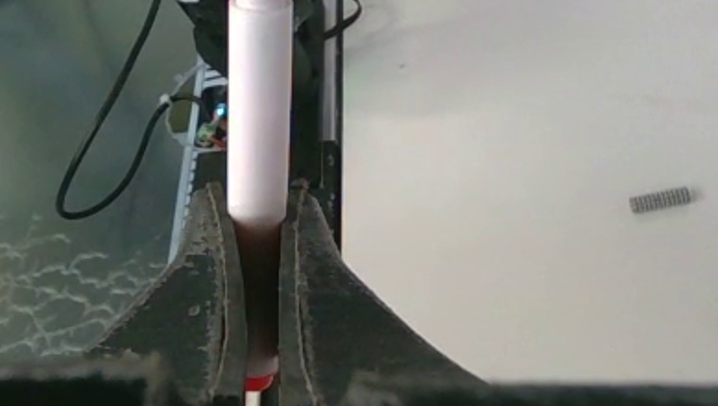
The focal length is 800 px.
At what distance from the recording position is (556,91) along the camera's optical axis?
1.968ft

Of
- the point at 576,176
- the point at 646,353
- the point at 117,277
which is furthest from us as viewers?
the point at 117,277

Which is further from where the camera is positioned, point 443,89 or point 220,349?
point 443,89

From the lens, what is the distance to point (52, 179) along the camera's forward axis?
673 millimetres

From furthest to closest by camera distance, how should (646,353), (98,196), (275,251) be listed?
(98,196), (646,353), (275,251)

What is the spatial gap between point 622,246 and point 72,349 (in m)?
0.389

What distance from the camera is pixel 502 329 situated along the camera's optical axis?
0.521 metres

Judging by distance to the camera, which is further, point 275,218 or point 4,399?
point 275,218

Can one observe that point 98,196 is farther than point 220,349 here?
Yes

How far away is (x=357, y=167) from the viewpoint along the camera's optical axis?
2.000ft

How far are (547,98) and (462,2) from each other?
12.3cm

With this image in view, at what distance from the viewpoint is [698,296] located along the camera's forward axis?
504 millimetres

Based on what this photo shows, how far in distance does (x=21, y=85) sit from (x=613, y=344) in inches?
22.67

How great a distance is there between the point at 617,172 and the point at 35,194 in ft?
1.532

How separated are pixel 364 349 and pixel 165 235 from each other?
556 millimetres

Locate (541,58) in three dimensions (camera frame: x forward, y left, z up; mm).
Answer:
(618, -138, 112)

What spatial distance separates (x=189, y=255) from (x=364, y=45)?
1.897 feet

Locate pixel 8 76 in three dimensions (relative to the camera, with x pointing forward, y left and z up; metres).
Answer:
(0.762, 0.354, 0.126)

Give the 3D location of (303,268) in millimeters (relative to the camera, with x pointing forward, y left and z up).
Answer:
(104, 7, -8)

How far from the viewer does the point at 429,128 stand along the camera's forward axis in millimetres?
611

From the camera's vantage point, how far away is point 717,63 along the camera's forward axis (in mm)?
580

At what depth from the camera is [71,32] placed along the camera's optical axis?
77.1 cm

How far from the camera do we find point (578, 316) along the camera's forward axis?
0.515 metres
